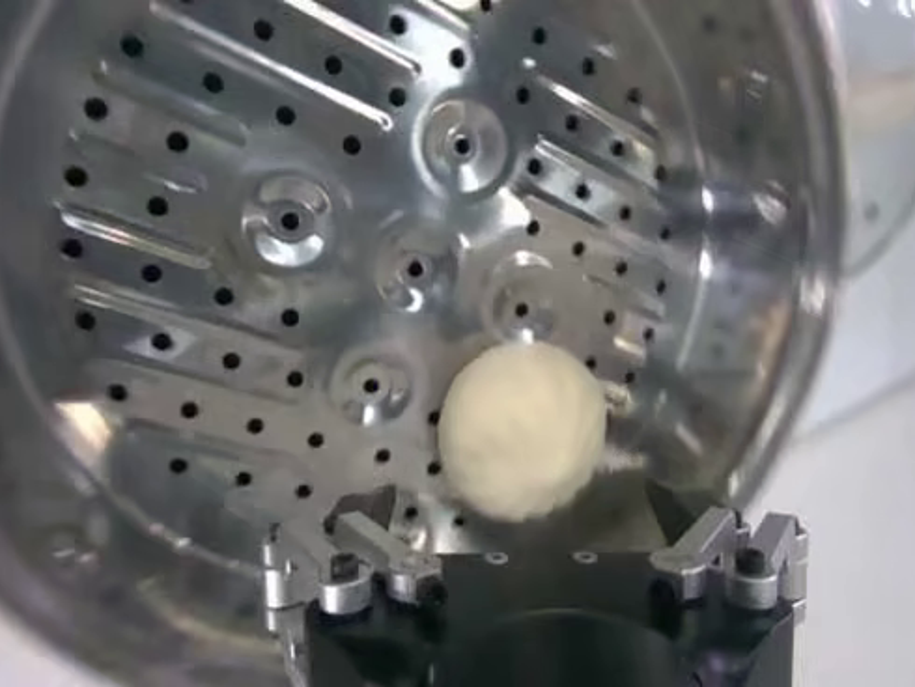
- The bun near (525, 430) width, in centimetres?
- 7.0 cm.
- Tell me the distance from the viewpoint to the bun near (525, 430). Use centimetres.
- 23.9 cm.
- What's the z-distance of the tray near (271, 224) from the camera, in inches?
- 8.7 in.
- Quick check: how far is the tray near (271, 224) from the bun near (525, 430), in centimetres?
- 12.1 cm.
